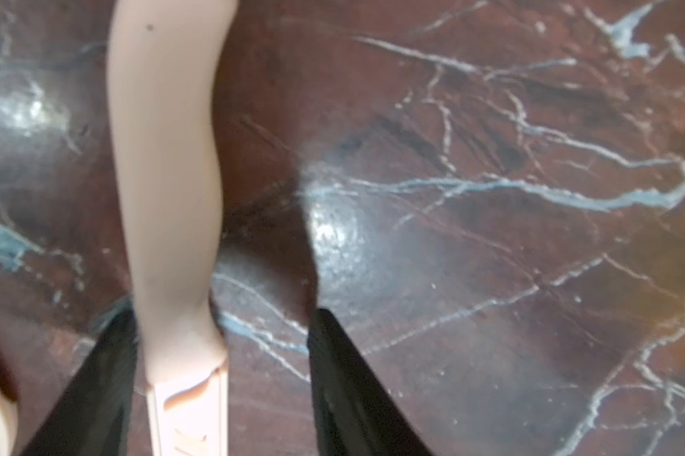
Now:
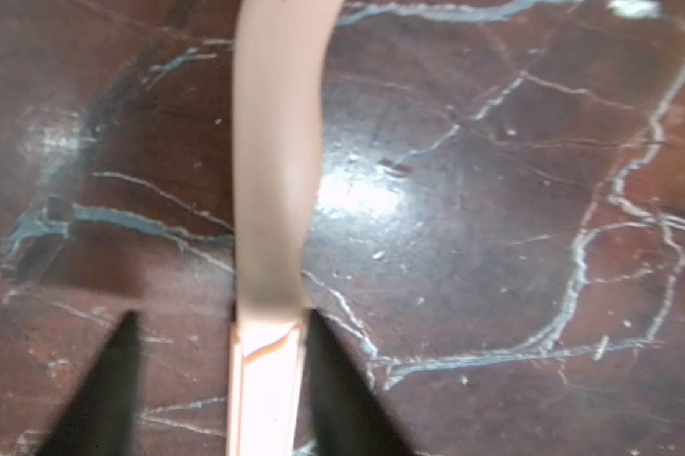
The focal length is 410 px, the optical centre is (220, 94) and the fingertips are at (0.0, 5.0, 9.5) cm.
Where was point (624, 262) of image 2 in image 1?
[628, 415]
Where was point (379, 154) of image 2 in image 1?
[465, 299]
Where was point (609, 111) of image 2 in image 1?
[659, 296]
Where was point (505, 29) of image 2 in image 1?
[603, 218]
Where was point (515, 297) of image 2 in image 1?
[532, 430]
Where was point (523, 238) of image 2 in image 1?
[556, 385]
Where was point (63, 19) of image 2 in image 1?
[229, 137]
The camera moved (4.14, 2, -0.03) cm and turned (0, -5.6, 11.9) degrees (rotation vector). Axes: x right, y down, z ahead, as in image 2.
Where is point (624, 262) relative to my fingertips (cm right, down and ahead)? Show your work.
Match in image 1: (628, 415)
Lens distortion: small
Corrected for the turn = (628, 415) rotated by (0, 5.6, -11.9) degrees = (785, 348)
Disparity in x = 785 − 624 = 161 px
Pixels from centre = 785 − 220 = 565 px
Depth = (focal length × move right − pixels from centre × move ahead) ÷ disparity = (410 × 4.14 − 565 × (-0.03)) ÷ 161 = (1697.4 − (-16.95)) ÷ 161 = 1714.35 ÷ 161 = 10.6 cm
Right of the camera ≈ 10.5 cm
Down from the camera ≈ 4.1 cm
Offset = (right, down, depth) − fingertips = (10.5, 4.1, 10.6) − (0.0, 5.0, 9.5) = (10.5, -0.9, 1.1) cm
Would closing now pinch that exact spot? no
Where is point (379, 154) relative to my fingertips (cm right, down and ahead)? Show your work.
Match in image 1: (465, 299)
Lens distortion: small
Corrected for the turn = (465, 299) rotated by (0, 5.6, -11.9) degrees = (564, 251)
Disparity in x = 564 − 379 = 185 px
Pixels from centre = 564 − 220 = 344 px
Depth = (focal length × move right − pixels from centre × move ahead) ÷ disparity = (410 × 4.14 − 344 × (-0.03)) ÷ 185 = (1697.4 − (-10.32)) ÷ 185 = 1707.72 ÷ 185 = 9.2 cm
Right of the camera = (x − centre x) × depth ÷ focal length = (379 − 220) × 9.2 ÷ 410 = 3.6 cm
Down from the camera = (y − centre y) × depth ÷ focal length = (154 − 94) × 9.2 ÷ 410 = 1.3 cm
Offset = (right, down, depth) − fingertips = (3.6, 1.3, 9.2) − (0.0, 5.0, 9.5) = (3.6, -3.7, -0.3) cm
Would closing now pinch that exact spot? no
